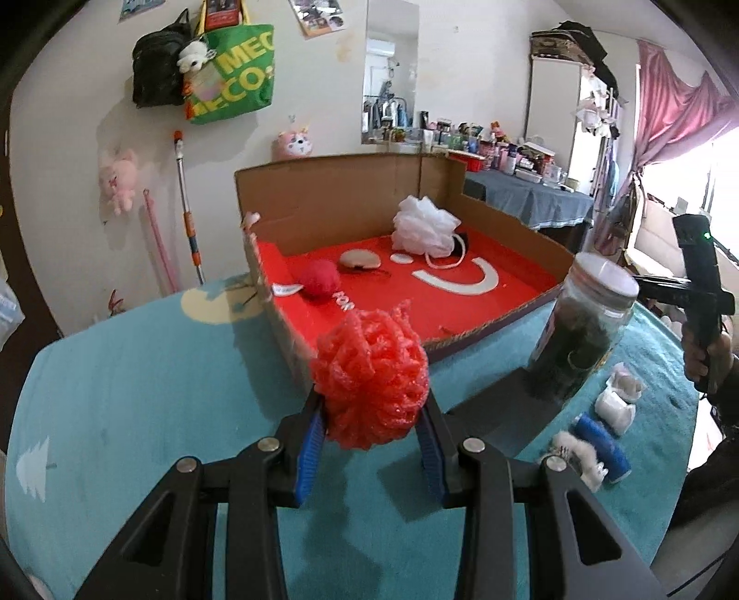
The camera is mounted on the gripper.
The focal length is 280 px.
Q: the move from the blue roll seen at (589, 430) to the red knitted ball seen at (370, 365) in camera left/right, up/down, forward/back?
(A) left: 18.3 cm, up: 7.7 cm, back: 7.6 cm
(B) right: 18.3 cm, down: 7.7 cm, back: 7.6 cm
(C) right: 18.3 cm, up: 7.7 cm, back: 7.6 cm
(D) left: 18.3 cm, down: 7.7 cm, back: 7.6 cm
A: A
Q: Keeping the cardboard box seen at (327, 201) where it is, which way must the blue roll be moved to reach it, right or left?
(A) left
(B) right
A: A
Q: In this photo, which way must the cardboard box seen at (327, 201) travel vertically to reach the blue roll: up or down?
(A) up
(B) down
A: B
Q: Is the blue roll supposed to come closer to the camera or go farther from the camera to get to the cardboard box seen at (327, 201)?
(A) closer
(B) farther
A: B
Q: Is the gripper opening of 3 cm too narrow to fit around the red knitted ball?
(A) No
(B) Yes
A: B
